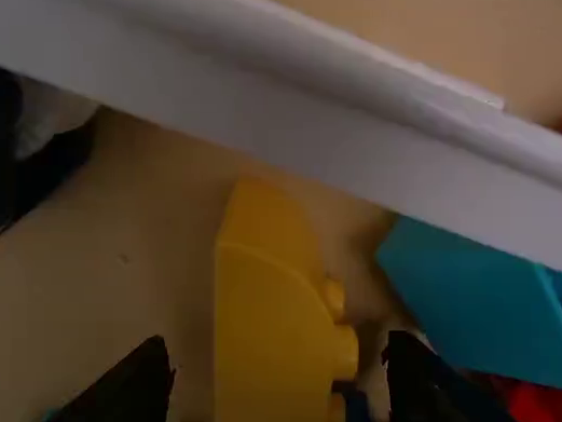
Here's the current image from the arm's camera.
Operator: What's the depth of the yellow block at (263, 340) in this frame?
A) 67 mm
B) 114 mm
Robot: A
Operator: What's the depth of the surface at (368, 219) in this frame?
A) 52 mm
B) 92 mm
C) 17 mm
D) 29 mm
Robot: B
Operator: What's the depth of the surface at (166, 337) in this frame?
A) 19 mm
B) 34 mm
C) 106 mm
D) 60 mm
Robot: C
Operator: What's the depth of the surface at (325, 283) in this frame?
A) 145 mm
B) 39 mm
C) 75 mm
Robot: C
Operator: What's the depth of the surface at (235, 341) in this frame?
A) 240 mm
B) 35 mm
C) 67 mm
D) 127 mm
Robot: C
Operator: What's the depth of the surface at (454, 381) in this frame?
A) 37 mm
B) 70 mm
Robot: B
